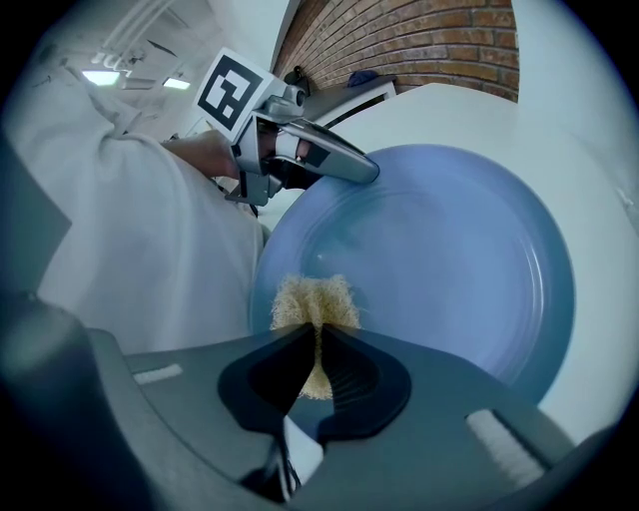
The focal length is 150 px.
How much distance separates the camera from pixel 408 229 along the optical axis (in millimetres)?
130

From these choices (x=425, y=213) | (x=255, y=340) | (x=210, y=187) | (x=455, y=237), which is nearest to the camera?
(x=255, y=340)

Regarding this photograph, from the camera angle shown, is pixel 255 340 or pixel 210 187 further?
pixel 210 187

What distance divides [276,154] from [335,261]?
12.5 centimetres

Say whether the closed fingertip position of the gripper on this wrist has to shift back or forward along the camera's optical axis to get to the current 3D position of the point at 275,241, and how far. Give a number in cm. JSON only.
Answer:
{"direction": "forward", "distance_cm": 6.5}

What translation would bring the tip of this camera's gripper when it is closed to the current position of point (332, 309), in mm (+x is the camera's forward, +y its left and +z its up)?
(11, -17, 4)

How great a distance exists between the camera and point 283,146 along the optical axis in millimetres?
124

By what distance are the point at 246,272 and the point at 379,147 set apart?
0.266 meters

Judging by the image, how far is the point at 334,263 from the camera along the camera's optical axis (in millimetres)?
155

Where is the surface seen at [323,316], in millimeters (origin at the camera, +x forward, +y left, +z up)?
(115, -3, -54)

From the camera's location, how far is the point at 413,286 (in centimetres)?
11.0

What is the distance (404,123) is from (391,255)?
258 mm

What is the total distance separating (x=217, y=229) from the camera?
0.491ft

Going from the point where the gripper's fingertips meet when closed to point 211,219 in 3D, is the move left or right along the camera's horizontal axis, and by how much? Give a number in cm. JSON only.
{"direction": "left", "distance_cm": 11.5}

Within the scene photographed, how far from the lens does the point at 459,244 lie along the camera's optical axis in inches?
3.92

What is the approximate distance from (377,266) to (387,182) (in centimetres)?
9.1

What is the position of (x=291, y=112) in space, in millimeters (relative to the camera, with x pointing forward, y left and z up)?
(123, 30, 142)

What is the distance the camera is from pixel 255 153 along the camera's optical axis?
111 millimetres

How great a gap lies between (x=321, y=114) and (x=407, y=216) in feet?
2.355

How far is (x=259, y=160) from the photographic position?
4.54 inches

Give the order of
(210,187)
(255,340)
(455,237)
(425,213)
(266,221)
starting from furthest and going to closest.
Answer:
1. (266,221)
2. (210,187)
3. (425,213)
4. (455,237)
5. (255,340)

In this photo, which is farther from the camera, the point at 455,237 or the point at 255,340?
the point at 455,237

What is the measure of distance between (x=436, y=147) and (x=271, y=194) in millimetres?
184

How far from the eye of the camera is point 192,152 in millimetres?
143

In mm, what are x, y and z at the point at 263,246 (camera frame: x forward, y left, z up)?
(214, 84, 6)

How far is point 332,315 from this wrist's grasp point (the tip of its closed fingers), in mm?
20

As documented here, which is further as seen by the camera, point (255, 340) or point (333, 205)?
point (333, 205)
